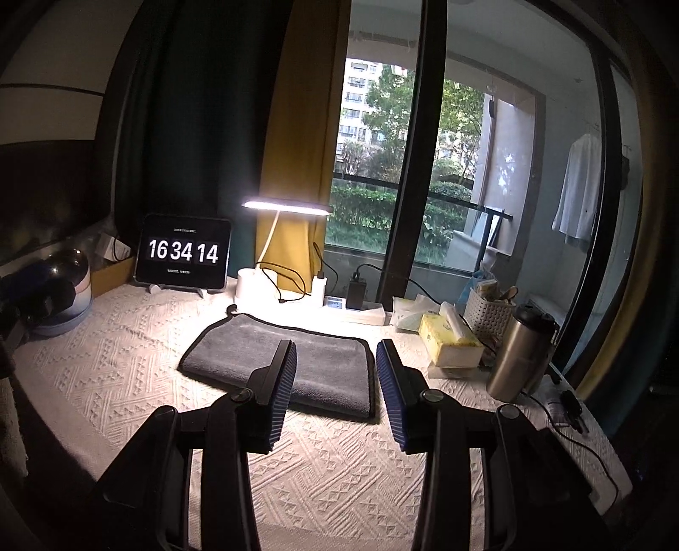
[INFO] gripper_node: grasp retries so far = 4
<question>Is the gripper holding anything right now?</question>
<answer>Nothing, its jaws are open and empty</answer>
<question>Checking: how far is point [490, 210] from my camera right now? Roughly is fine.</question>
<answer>roughly 1995 mm</answer>
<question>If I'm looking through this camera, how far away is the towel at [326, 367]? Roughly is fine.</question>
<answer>roughly 409 mm</answer>
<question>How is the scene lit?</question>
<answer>A bright desk lamp lights the table and daylight comes through the window, while the edges of the room stay dark.</answer>
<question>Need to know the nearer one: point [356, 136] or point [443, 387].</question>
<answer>point [443, 387]</answer>
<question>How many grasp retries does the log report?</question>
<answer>The log reports 4 grasp retries so far.</answer>
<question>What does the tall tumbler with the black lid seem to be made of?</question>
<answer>Metal, likely stainless steel</answer>
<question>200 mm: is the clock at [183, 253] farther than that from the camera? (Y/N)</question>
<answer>Y</answer>
